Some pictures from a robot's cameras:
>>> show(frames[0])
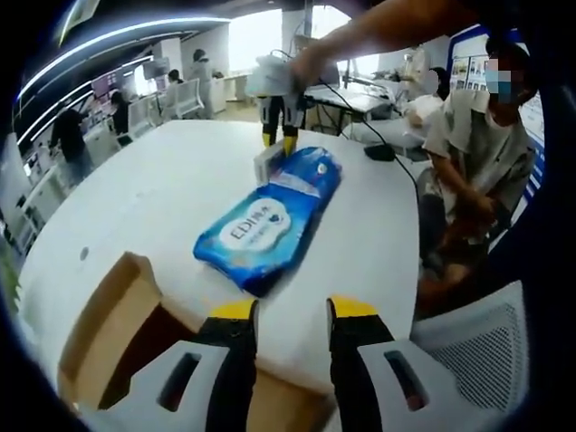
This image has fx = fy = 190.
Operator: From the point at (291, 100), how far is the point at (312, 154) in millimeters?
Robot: Approximately 114 mm.
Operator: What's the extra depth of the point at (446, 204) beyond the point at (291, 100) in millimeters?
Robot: 241 mm.
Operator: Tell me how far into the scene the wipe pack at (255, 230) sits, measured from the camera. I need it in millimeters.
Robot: It's about 252 mm away.
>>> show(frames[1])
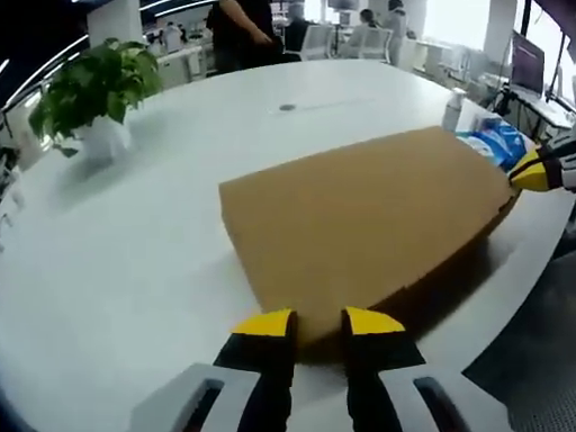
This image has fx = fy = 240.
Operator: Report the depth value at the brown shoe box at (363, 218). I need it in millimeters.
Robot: I'd say 168 mm.
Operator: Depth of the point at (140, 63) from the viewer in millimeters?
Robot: Somewhere near 383 mm.
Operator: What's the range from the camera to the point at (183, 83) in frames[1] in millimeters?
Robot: Around 2491 mm.
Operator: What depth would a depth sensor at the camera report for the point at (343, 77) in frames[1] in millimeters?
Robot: The point at (343, 77) in frames[1] sits about 745 mm away.
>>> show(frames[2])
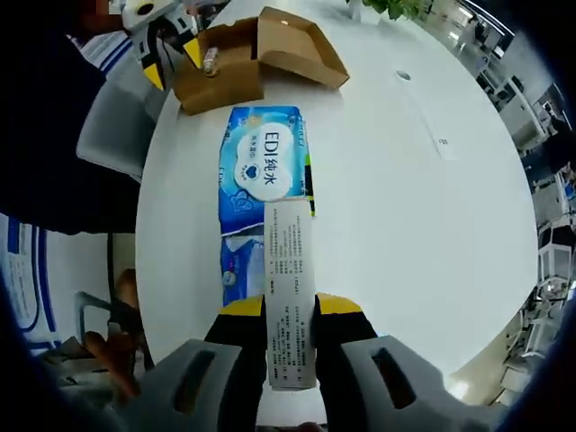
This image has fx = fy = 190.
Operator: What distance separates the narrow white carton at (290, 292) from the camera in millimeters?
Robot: The camera is 95 mm from the narrow white carton at (290, 292).
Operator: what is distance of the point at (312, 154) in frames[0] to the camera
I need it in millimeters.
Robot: Depth: 356 mm.
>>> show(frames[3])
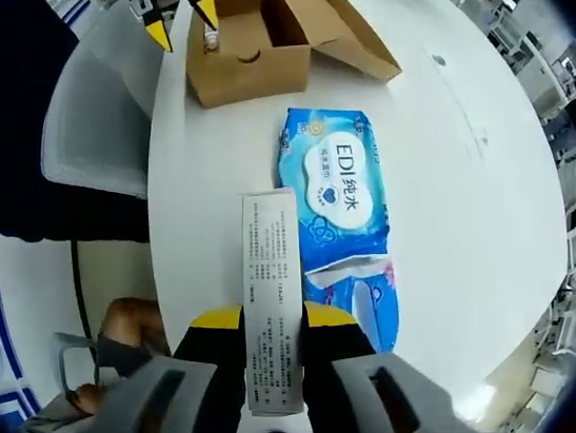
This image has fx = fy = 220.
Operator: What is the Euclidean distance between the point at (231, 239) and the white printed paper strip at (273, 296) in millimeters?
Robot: Somewhere around 172 mm.
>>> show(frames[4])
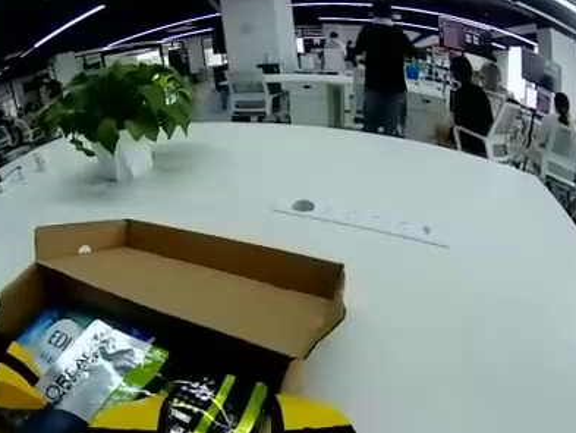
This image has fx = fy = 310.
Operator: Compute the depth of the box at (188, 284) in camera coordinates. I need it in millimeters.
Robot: It's roughly 284 mm from the lens.
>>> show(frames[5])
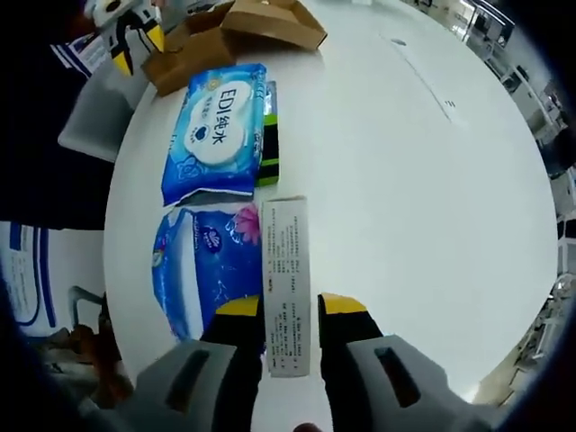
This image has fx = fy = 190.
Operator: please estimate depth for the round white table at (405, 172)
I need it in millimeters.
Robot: 172 mm, roughly.
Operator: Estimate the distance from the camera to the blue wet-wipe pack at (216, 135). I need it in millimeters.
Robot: Maybe 166 mm.
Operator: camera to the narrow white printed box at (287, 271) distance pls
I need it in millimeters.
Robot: The camera is 100 mm from the narrow white printed box at (287, 271).
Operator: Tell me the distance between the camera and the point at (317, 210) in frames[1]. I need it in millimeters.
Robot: That's 175 mm.
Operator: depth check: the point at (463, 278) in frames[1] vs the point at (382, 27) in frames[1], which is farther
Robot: Probably the point at (382, 27) in frames[1].
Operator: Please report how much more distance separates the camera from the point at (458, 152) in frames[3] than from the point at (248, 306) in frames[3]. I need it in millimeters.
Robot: 188 mm more distance.
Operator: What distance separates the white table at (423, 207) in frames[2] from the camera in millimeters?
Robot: I'd estimate 243 mm.
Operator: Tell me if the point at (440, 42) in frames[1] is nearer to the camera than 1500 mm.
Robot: nope
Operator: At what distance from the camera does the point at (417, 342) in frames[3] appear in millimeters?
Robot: Somewhere near 238 mm.
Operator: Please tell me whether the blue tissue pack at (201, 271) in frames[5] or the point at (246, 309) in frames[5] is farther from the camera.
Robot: It's the blue tissue pack at (201, 271) in frames[5].
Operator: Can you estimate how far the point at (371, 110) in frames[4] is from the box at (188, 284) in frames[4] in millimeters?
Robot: roughly 2753 mm
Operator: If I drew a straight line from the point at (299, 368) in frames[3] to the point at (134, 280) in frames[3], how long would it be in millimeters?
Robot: About 1110 mm.
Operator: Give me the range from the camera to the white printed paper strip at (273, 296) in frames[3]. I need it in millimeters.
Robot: Maybe 98 mm.
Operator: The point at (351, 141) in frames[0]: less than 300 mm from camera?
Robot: nope
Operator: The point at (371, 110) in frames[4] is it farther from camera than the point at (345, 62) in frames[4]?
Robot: nope
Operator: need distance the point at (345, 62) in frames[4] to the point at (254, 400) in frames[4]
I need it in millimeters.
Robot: About 5579 mm, straight-line.
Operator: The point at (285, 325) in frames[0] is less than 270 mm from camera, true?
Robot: yep
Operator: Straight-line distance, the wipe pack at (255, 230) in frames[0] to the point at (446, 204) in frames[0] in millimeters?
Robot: Somewhere around 709 mm.
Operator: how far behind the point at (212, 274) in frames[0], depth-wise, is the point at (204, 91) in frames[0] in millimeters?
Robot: by 2297 mm
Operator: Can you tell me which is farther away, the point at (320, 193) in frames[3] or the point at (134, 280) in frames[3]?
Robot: That would be the point at (134, 280) in frames[3].
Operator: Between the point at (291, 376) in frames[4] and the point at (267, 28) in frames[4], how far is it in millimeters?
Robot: They're about 5775 mm apart.
